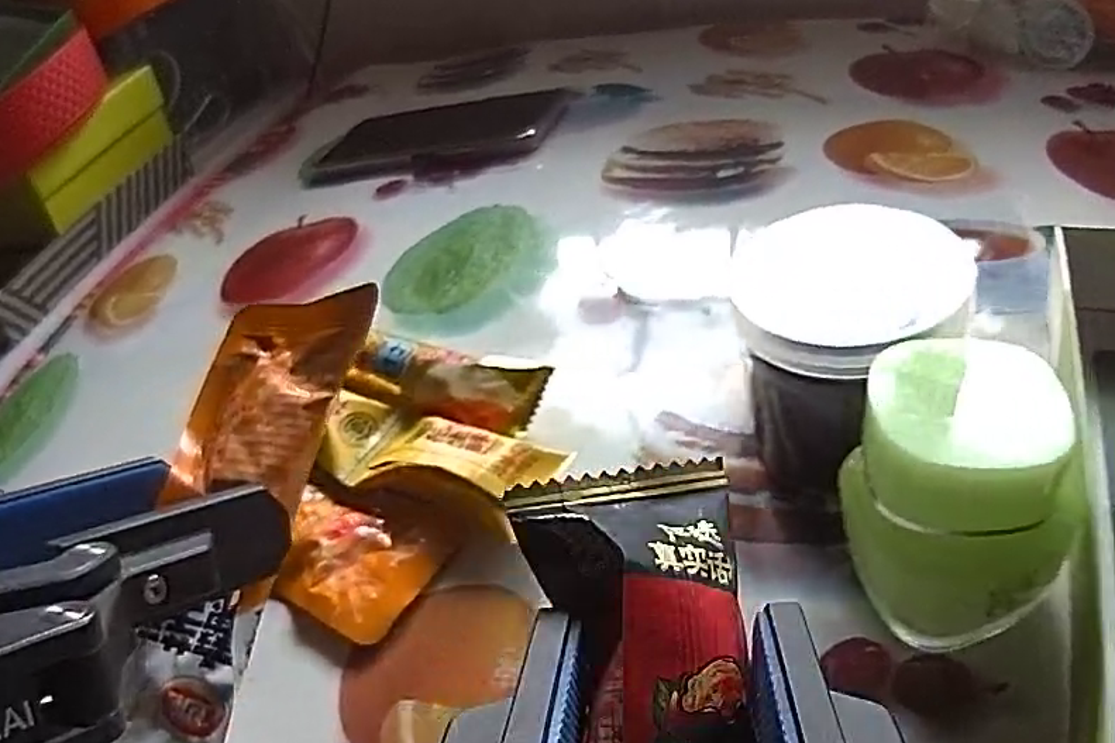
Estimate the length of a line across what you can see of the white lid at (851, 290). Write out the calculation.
Real size: about 6.7 cm
Opposite edges: (732, 290), (974, 290)
Size in pixels = 974 - 732 = 242 px
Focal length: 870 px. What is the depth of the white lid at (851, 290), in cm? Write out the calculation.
Distance from the camera = focal length * real size / size in pixels = 870 * 6.7 / 242 = 24.1 cm
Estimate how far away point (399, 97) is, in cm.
60.7
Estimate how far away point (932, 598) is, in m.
0.193
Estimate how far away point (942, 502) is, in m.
0.176
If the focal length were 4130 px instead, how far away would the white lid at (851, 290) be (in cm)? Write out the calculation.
Distance from the camera = focal length * real size / size in pixels = 4130 * 6.7 / 242 = 114.3 cm
